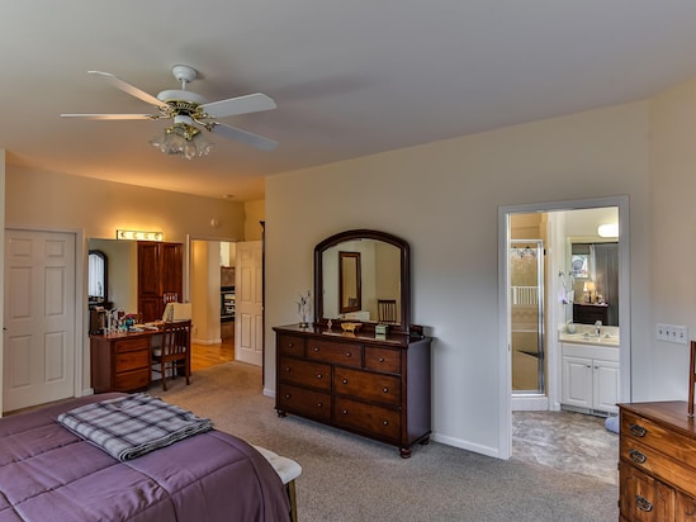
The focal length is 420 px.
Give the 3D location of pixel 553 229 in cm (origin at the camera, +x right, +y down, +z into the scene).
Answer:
(230, -35, 471)

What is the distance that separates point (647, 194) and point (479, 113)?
1.24 m

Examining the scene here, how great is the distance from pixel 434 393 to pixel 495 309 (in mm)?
944

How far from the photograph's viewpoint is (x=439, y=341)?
373 cm

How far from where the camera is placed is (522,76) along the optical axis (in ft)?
8.07

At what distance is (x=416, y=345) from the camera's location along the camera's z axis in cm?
351

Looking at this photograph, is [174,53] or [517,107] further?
[517,107]

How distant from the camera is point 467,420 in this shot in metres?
3.57

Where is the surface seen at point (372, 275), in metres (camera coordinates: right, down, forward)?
(0.24, 0.14, 4.13)

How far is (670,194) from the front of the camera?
2.65m

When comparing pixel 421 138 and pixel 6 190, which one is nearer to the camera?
pixel 421 138

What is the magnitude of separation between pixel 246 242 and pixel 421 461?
4.44 metres

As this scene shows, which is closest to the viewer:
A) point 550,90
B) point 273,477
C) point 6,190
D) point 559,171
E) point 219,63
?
point 273,477

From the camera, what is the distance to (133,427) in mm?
1984

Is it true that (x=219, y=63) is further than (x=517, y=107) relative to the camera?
No

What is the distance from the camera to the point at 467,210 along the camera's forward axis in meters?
3.60

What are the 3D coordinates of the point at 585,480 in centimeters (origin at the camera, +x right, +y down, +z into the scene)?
(171, 159, 304)

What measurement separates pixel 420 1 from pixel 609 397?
13.8 feet

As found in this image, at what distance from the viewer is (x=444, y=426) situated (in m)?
3.68

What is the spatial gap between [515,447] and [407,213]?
88.7 inches

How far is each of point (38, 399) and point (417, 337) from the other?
4.29 meters

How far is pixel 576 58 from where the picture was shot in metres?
2.26

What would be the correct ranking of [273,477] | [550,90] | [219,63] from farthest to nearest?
[550,90]
[219,63]
[273,477]
